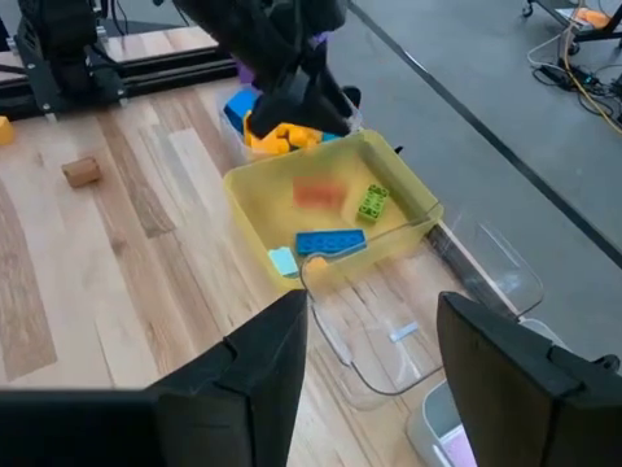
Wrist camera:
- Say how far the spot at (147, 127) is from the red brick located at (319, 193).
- 301 millimetres.
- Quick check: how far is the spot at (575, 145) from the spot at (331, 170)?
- 2165 millimetres.
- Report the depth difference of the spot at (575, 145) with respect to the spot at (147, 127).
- 1547 millimetres.
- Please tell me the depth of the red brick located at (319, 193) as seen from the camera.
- 652 millimetres.
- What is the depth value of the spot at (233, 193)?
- 581 millimetres.
